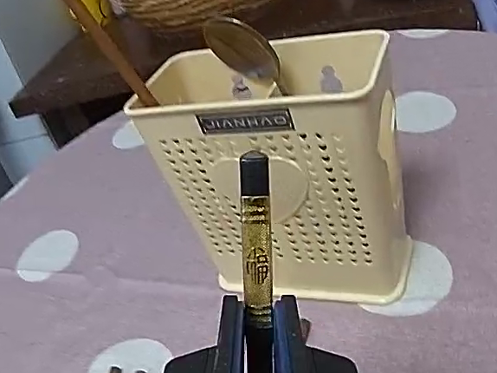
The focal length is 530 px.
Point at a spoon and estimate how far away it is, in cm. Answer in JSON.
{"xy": [234, 42], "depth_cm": 29.9}
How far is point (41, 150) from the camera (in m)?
1.033
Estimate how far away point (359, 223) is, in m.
0.289
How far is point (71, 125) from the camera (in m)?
0.927
